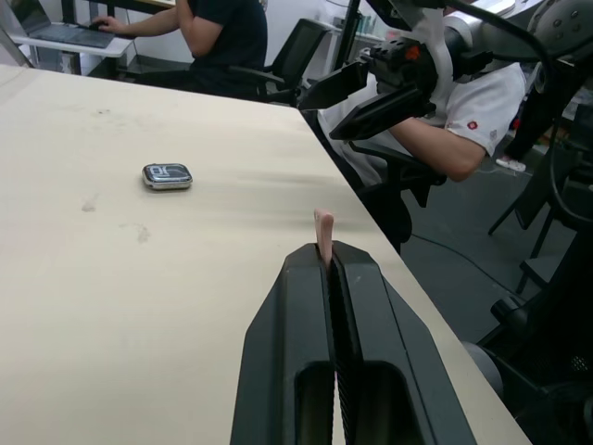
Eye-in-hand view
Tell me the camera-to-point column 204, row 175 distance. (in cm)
about 36.4 cm
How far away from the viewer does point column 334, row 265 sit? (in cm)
about 8.0 cm
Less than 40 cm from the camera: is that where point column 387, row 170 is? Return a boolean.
false
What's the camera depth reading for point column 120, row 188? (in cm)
about 31.3 cm
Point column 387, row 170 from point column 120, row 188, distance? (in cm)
about 72.7 cm
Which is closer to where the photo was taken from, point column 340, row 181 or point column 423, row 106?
point column 423, row 106
